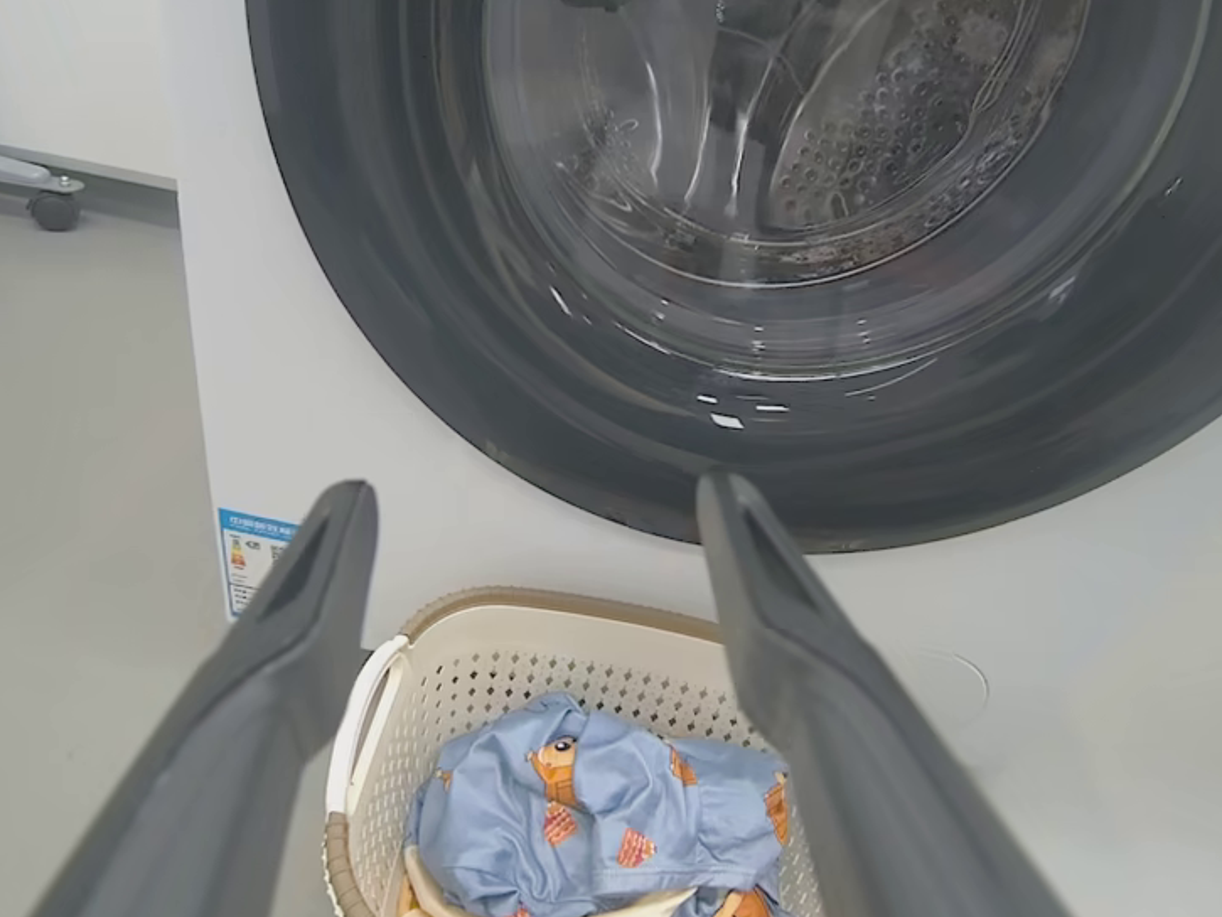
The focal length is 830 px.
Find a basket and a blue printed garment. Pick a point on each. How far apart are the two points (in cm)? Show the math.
Basket: pixel (509, 644), depth ≈ 41.9 cm
Blue printed garment: pixel (577, 816), depth ≈ 40.3 cm
Offset in the image plane ≈ 8.6 cm
Depth offset = 41.9 - 40.3 = 1.6 cm
Total distance = √(offset in the image plane² + depth offset²) = √(8.6² + 1.6²) = 8.7 cm
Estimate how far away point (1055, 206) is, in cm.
30.2
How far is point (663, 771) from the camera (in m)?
0.40
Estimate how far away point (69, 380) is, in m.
0.69
